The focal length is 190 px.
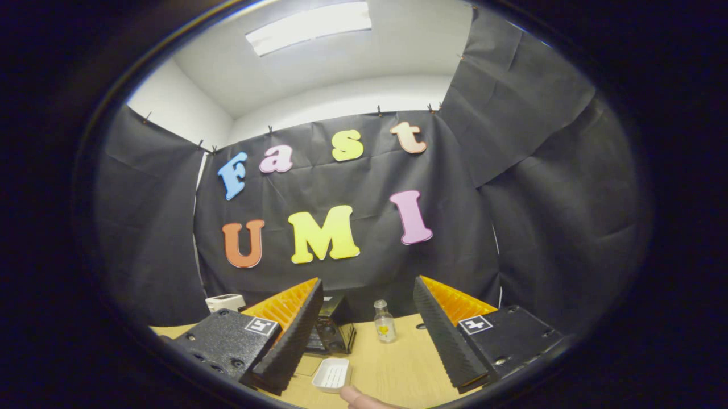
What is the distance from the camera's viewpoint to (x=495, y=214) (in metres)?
0.717

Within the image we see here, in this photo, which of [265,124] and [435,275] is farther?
[265,124]

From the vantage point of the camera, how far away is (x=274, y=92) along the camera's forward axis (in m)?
1.523

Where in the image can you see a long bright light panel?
[309, 25]

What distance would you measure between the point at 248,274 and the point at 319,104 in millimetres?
1772

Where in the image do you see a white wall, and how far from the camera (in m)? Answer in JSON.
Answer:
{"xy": [352, 96], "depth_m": 1.544}

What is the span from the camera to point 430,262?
80.3cm

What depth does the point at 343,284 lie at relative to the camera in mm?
799

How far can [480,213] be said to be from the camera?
0.803 meters

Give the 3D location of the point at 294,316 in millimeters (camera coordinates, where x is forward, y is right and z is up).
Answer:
(86, -44, -75)

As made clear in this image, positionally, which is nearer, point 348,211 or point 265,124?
point 348,211

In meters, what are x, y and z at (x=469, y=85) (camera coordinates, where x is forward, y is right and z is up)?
(0.616, 0.539, 0.729)

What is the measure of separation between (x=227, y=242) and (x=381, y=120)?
128.7 cm

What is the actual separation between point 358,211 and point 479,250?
655 millimetres

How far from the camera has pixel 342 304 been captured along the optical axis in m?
0.543

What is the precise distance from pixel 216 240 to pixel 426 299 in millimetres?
1167

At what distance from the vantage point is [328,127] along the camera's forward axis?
1.078m

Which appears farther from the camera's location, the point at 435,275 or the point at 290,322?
the point at 435,275

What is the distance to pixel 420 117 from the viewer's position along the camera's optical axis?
1052 mm
